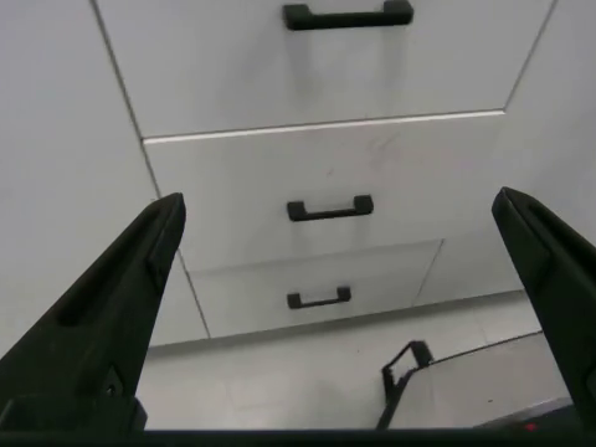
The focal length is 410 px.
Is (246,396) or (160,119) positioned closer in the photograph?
(160,119)

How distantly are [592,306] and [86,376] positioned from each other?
10.0 cm

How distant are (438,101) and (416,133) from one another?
39 mm

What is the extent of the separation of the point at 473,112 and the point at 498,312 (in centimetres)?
56.3

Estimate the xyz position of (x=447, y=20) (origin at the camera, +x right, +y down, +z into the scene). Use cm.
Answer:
(12.8, -17.3, 34.1)

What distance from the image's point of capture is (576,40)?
38.2cm

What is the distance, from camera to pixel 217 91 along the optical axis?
0.350 metres

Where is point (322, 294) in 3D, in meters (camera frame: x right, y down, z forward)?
(0.038, 0.112, 0.632)

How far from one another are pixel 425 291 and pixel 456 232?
0.155 m

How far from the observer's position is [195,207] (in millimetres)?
443

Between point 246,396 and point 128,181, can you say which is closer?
point 128,181

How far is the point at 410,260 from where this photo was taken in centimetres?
60.8

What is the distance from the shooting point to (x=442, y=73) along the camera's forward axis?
1.245 ft

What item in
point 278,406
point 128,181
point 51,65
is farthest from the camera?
point 278,406

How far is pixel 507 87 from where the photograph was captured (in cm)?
40.5

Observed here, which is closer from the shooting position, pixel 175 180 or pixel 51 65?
pixel 51 65

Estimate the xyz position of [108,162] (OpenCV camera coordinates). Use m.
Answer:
(-0.175, -0.057, 0.381)

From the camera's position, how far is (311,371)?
738 mm

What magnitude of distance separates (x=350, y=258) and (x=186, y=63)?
345 millimetres

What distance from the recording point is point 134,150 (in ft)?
1.237

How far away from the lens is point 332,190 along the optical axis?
0.463m

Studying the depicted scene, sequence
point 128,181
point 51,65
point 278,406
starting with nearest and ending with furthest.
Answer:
point 51,65 < point 128,181 < point 278,406

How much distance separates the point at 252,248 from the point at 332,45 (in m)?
0.266
